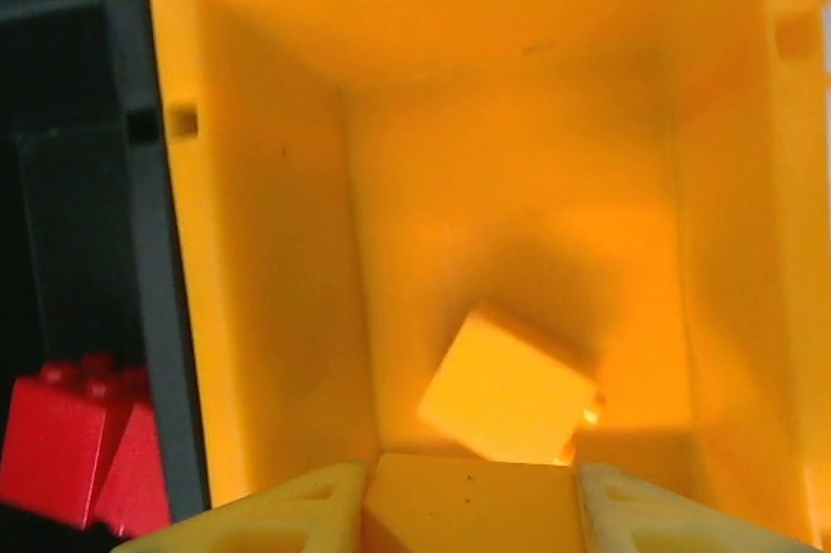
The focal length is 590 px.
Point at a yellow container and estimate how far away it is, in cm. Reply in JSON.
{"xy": [558, 123], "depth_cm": 17.6}
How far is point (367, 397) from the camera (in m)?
0.185
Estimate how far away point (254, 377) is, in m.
0.122
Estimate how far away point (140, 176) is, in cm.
11.8
